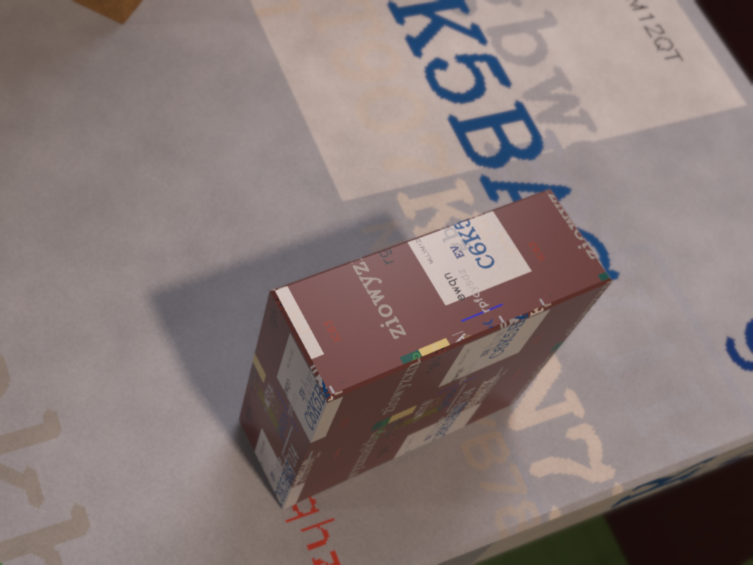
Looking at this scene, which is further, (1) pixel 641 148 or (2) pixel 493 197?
(1) pixel 641 148

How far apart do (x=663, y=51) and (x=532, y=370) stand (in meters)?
0.174

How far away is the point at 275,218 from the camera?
326 millimetres

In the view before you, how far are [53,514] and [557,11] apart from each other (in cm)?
25.9

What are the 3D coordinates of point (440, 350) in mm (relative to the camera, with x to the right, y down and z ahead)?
(14, 15, 228)

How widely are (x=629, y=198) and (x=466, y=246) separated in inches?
5.37

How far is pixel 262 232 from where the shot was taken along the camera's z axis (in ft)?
1.058

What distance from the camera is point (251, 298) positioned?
1.019 ft

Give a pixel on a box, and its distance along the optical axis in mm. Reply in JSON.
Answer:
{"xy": [412, 342], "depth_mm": 227}

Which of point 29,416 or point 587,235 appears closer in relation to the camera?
point 29,416

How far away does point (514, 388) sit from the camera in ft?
0.963

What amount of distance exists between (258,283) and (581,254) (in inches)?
4.21

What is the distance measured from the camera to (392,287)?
0.764 ft

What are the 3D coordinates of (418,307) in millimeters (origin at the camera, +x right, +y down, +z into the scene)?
(9, 6, 232)

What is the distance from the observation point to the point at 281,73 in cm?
35.6

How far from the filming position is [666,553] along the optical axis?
1.082 meters

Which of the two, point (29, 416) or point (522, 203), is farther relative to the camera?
point (29, 416)

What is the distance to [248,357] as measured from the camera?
301mm
